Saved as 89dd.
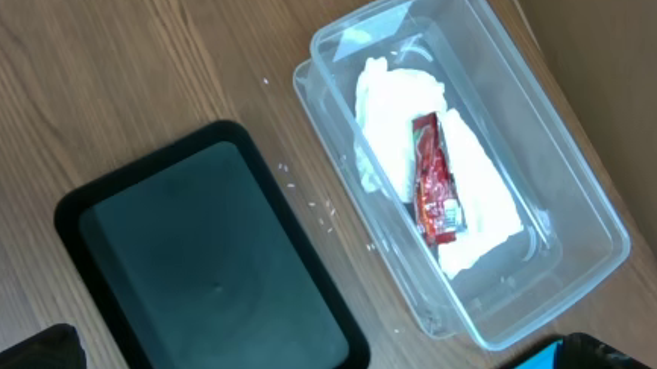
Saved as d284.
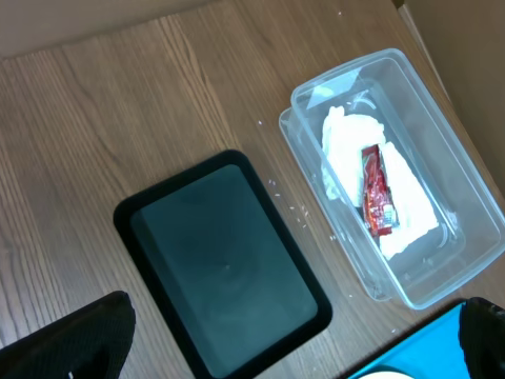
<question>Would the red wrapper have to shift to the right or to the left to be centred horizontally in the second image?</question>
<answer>left</answer>
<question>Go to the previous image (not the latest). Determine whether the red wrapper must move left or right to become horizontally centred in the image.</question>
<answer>left</answer>
